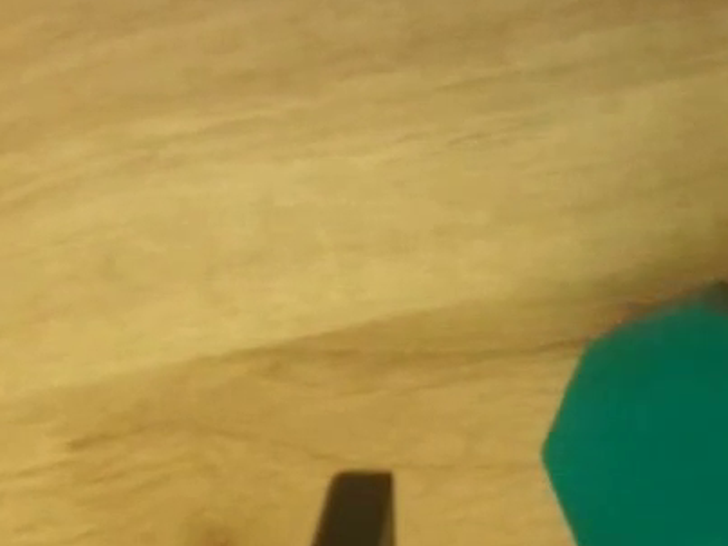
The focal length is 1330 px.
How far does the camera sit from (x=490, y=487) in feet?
0.687

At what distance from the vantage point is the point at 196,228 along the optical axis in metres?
0.223

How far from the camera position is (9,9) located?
0.232 metres

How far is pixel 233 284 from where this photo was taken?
0.222m

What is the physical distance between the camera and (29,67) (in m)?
0.231

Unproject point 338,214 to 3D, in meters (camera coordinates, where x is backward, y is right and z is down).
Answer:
(-0.215, -0.004, -0.009)

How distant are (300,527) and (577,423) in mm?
70

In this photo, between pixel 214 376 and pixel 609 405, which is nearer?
pixel 609 405

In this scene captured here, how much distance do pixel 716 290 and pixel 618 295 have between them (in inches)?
0.72

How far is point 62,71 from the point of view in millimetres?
229

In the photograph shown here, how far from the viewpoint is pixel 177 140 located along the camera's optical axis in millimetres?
223

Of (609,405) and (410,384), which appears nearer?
(609,405)

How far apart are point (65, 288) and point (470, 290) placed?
0.231ft

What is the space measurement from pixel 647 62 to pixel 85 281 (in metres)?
0.100

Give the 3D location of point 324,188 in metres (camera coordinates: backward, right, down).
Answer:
(-0.216, -0.006, -0.013)

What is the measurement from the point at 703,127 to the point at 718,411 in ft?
0.179

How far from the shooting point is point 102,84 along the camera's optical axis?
0.745ft

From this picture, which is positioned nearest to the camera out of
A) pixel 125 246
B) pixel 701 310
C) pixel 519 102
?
pixel 701 310

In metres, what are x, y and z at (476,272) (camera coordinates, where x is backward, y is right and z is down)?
(-0.208, 0.018, 0.000)

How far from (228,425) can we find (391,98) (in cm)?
6.0

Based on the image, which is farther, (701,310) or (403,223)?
(403,223)

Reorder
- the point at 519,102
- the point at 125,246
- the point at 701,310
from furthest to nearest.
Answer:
the point at 125,246, the point at 519,102, the point at 701,310

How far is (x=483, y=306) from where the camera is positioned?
0.684 ft
